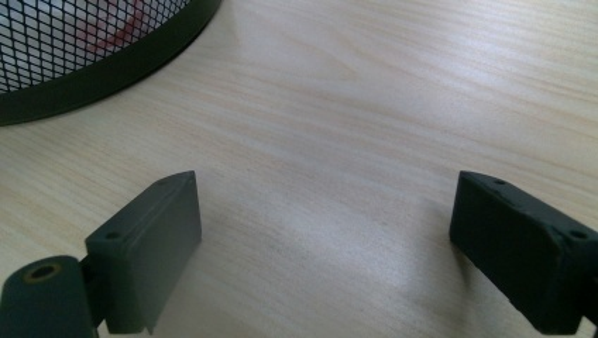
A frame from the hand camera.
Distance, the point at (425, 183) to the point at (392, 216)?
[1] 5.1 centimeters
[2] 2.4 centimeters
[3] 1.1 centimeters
[2]

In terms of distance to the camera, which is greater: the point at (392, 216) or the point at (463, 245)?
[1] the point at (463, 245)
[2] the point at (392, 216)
[2]

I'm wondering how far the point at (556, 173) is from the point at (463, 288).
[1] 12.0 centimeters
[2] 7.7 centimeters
[2]

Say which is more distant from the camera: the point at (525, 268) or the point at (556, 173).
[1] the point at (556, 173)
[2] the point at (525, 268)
[1]

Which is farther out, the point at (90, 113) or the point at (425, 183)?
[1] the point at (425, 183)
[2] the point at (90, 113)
[2]

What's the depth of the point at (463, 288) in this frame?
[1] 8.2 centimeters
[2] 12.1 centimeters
[2]

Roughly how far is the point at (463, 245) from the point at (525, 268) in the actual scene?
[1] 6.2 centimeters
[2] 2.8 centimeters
[2]

